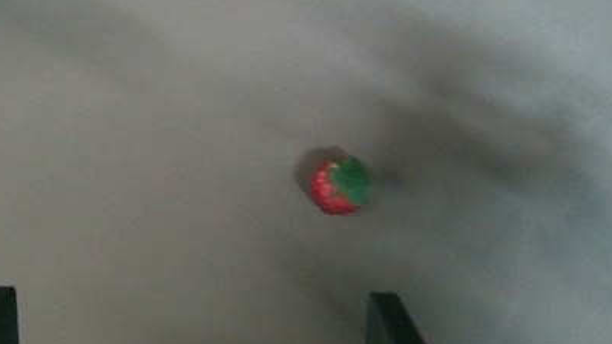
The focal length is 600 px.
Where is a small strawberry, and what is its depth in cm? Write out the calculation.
Location: (339, 185)
Edge pixels: (312, 185), (370, 185)
Size in pixels = 370 - 312 = 58 px
Actual size ≈ 3.2 cm
Depth = focal length × actual size / size in pixels = 600 × 3.2 / 58 = 33.1 cm
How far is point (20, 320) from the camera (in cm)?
36.2
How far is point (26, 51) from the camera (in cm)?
32.1
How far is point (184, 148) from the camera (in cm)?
33.8
